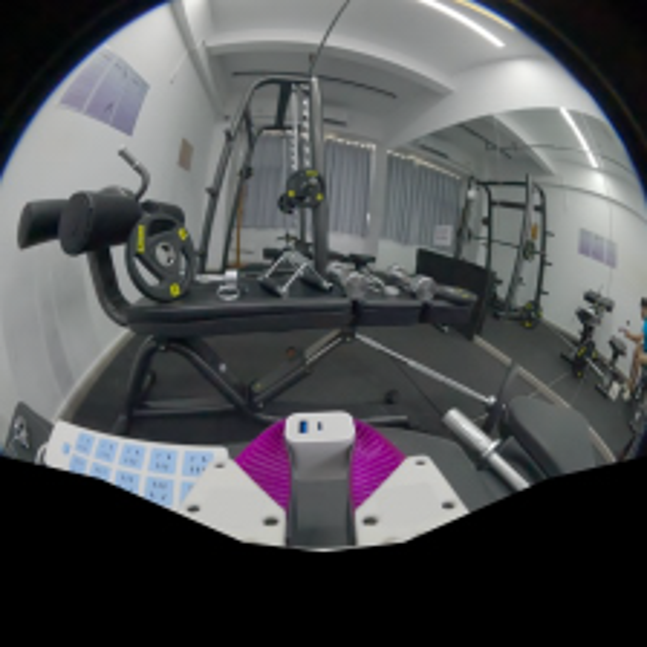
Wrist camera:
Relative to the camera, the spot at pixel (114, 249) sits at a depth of 112 centimetres.
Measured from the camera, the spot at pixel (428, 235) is 468 centimetres away.
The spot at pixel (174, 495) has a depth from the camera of 17 centimetres.
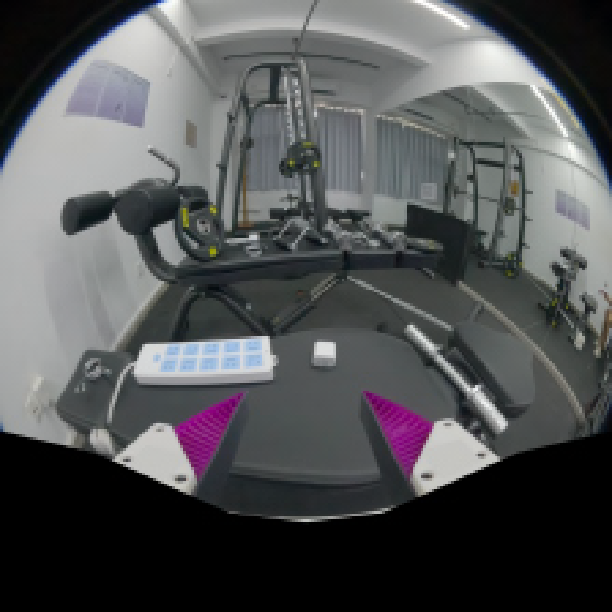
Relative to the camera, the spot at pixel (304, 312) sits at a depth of 107 centimetres.
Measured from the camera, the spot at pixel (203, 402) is 38 centimetres away.
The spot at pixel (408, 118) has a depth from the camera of 345 centimetres.
